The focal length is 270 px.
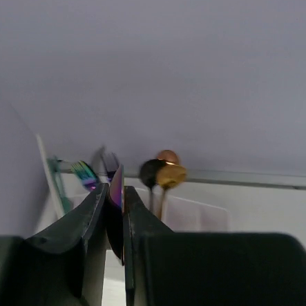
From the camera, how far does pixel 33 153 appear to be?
55.6 cm

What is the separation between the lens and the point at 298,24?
0.989 feet

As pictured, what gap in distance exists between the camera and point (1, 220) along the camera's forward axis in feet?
1.508

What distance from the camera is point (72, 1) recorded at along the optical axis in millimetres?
303

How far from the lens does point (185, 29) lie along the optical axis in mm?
318

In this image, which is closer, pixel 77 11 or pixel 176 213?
pixel 77 11

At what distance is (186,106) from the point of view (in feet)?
1.391

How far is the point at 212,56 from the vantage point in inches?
13.57

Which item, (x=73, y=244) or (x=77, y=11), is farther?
(x=77, y=11)

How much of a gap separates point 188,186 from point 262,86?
0.795 feet

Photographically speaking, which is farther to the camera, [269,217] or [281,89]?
[269,217]

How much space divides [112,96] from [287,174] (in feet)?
1.184

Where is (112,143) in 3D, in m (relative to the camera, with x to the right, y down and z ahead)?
(-0.080, -0.018, 0.535)

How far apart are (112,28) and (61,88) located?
0.147m

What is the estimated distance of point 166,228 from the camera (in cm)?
8.6

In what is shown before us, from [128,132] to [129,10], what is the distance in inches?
9.04

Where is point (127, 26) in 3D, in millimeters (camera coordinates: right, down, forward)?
(-30, -151, 322)
